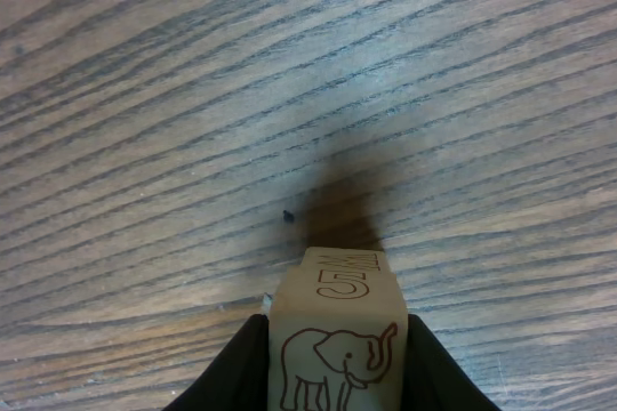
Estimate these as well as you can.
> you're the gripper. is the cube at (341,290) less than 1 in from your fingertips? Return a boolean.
true
